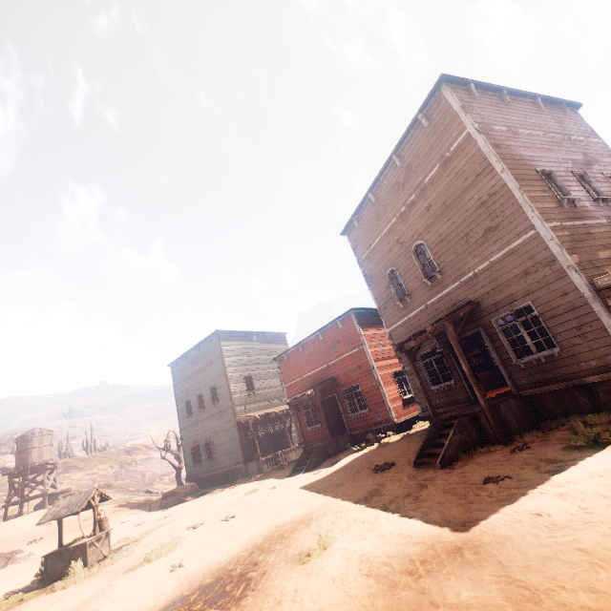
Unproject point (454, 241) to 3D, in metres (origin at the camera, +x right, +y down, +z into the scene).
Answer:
(5.33, -2.30, 10.91)

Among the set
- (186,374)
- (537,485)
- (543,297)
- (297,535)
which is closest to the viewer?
(537,485)

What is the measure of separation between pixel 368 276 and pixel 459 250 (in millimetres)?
5628

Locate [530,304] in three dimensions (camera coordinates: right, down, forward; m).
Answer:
(6.54, -0.04, 8.89)

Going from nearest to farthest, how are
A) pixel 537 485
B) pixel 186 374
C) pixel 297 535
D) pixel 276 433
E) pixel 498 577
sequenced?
1. pixel 498 577
2. pixel 537 485
3. pixel 297 535
4. pixel 276 433
5. pixel 186 374

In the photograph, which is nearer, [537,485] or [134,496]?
[537,485]

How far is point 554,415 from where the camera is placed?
29.1ft

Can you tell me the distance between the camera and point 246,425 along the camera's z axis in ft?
70.9

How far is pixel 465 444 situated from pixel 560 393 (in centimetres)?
307

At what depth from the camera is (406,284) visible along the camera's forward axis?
44.1ft

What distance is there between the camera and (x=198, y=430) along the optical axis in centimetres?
2552

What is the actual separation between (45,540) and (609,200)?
2917 centimetres

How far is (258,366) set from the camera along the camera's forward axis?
87.2 feet

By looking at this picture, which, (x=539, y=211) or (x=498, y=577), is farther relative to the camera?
(x=539, y=211)

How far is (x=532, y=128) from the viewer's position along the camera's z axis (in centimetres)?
1113

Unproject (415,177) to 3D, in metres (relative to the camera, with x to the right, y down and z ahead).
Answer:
(4.37, -5.09, 12.11)

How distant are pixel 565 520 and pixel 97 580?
11015 mm

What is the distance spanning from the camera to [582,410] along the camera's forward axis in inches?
323

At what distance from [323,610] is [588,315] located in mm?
8714

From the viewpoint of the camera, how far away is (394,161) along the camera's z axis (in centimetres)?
1302

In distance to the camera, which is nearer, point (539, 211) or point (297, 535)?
point (297, 535)

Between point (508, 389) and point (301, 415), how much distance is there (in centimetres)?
1249

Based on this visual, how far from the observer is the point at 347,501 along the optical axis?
7848mm
